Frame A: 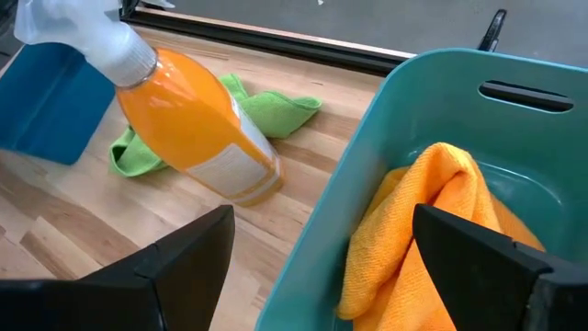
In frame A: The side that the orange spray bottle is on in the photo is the left.
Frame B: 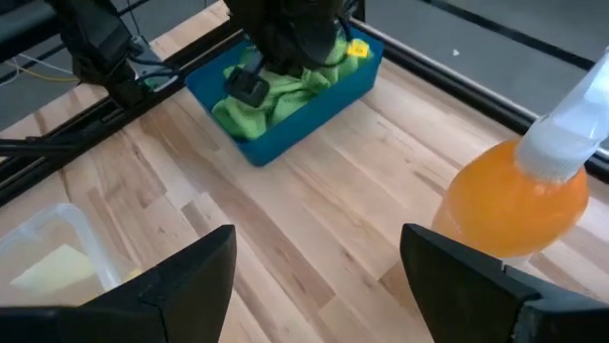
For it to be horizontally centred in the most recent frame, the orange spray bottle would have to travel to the left.
